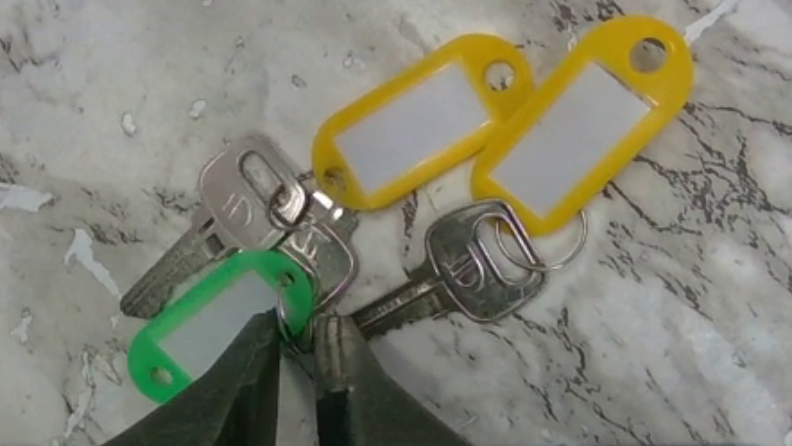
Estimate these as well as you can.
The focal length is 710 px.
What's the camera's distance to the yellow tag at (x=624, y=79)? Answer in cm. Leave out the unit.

12.8

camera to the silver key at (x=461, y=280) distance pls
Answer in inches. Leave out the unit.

5.8

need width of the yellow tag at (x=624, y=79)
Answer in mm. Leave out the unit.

22

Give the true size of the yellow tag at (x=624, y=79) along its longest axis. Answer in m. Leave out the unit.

0.043

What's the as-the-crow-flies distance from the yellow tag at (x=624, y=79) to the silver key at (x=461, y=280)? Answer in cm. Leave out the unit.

5.0

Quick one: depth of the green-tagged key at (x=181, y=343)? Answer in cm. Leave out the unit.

15.7

